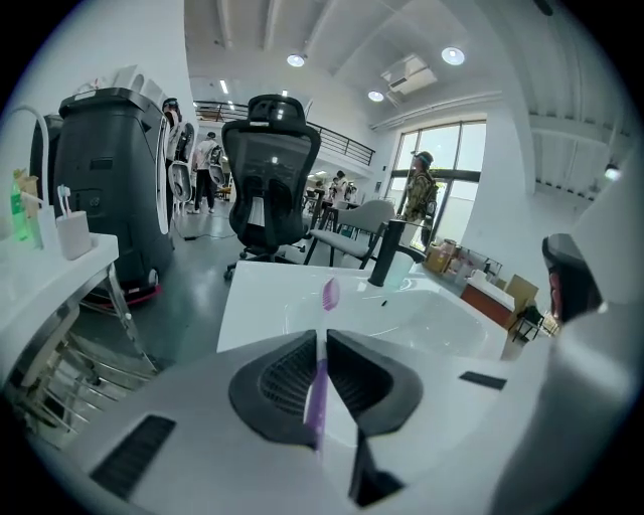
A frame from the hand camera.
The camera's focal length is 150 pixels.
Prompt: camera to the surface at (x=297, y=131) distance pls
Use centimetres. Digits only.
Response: 53.4

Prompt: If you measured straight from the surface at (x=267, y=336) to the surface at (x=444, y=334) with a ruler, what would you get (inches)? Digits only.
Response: 20.2

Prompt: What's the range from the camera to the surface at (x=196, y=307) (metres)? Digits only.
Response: 0.678

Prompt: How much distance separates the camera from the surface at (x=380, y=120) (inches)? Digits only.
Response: 180.4

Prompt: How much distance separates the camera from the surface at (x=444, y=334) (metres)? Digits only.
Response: 0.367

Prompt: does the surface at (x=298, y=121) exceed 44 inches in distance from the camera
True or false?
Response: false

